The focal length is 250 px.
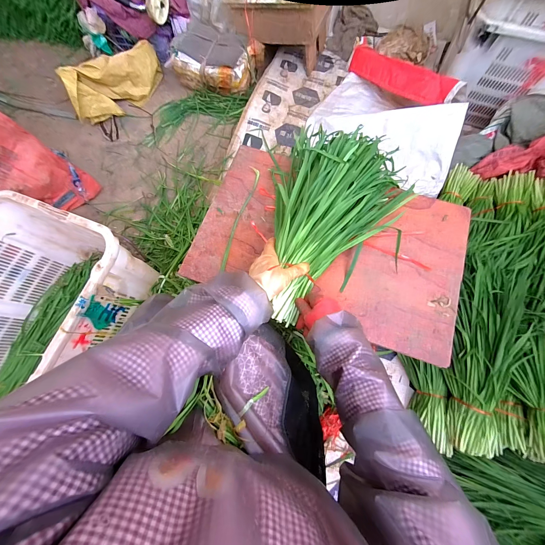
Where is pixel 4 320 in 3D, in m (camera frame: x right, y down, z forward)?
(-0.892, 0.159, 0.832)

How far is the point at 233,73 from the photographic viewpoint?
3.673 ft

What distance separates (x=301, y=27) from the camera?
3.449ft

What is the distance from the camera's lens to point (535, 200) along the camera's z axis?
2.891 feet

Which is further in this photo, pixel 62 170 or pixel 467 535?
pixel 62 170

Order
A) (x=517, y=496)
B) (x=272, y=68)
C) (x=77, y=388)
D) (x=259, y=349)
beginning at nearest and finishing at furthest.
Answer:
(x=77, y=388) < (x=259, y=349) < (x=517, y=496) < (x=272, y=68)

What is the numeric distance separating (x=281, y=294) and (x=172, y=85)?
1.52m

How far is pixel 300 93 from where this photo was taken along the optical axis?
47.31 inches

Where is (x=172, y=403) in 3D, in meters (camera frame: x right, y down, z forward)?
(-0.108, 0.140, 0.268)

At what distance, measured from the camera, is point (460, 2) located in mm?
1195

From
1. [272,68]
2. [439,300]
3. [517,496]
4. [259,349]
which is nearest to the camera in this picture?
[259,349]

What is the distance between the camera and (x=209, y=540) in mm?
171

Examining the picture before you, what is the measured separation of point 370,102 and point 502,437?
54.54 inches

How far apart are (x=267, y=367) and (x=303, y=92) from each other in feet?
4.25

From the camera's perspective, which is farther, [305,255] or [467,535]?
[305,255]

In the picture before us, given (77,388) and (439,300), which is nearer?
(77,388)

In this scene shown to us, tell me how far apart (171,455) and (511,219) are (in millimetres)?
1143

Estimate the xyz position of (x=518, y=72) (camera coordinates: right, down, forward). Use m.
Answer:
(0.903, -0.734, 0.919)

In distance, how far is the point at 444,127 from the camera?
92.5cm

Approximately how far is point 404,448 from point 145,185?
127.4 centimetres

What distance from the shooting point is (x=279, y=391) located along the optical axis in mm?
447

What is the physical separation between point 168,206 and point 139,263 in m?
0.42

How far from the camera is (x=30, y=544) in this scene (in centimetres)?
14.7
